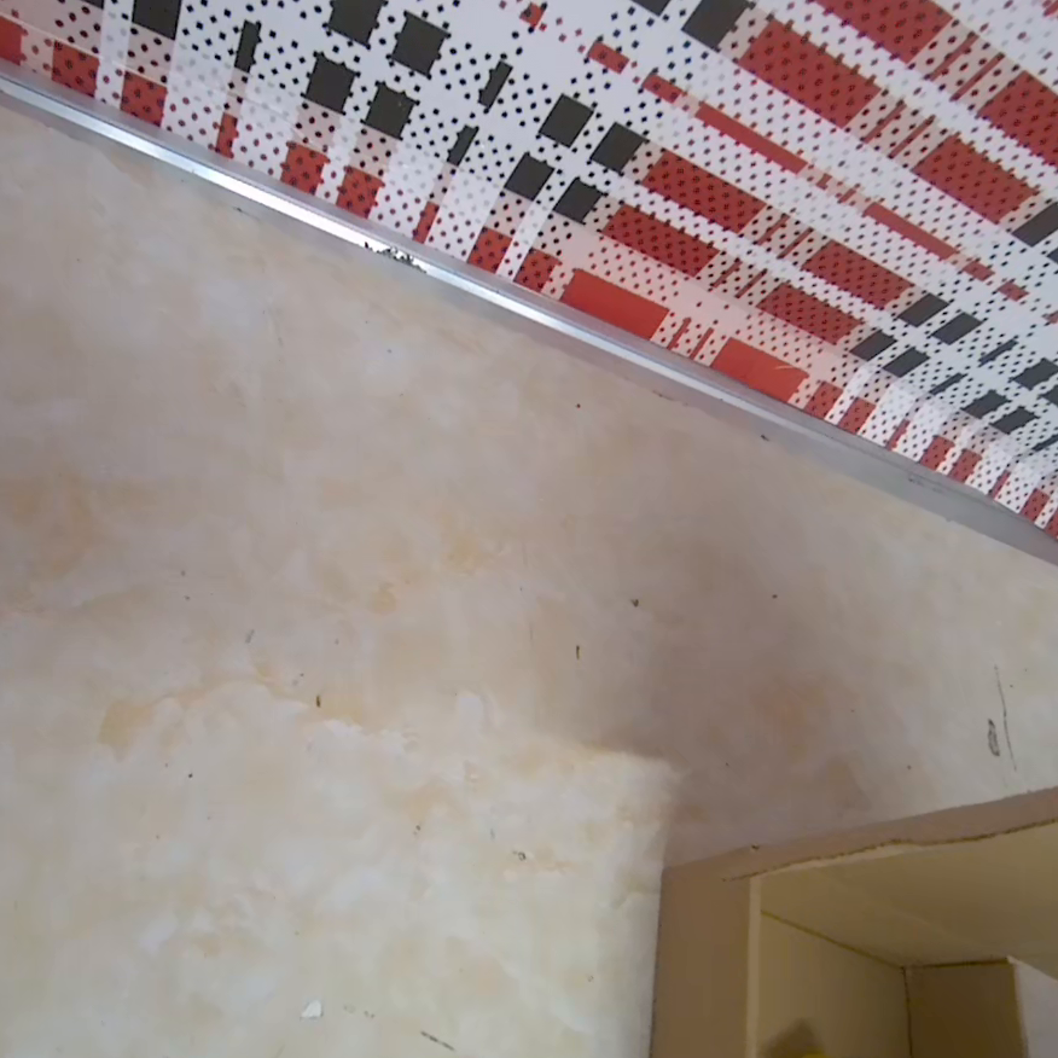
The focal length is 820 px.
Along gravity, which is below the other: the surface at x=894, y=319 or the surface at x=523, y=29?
The surface at x=894, y=319

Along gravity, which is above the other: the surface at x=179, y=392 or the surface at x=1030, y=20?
The surface at x=1030, y=20

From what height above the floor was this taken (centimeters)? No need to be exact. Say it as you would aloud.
Twenty-nine centimetres

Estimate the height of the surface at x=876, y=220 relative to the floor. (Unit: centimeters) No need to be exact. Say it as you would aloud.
Nine centimetres

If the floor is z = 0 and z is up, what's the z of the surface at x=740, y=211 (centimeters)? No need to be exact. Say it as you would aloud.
Seven centimetres

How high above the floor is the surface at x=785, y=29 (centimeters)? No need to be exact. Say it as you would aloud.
Fourteen centimetres

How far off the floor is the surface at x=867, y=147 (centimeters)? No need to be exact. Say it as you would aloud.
Twelve centimetres

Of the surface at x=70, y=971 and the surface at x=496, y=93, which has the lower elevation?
The surface at x=70, y=971

